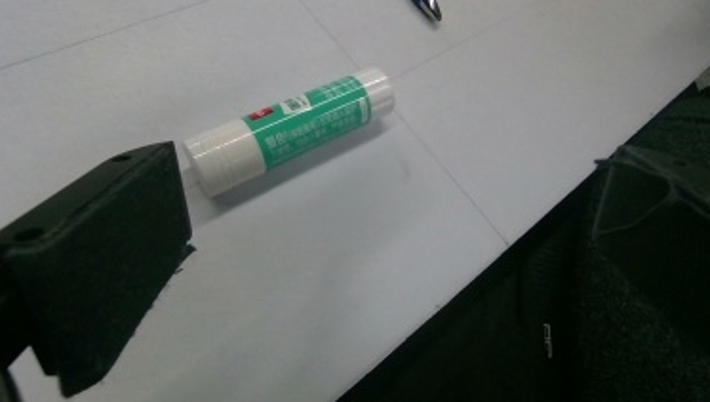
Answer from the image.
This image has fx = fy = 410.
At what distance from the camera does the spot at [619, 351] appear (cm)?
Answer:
21.4
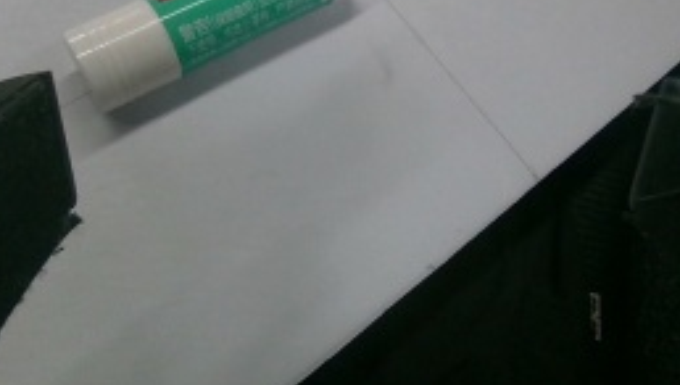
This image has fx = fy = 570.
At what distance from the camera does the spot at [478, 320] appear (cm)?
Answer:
24.1
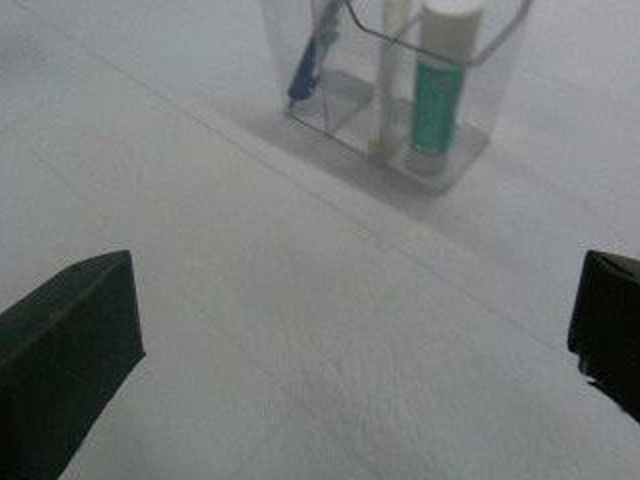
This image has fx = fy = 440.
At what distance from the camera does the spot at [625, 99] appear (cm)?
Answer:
27.7
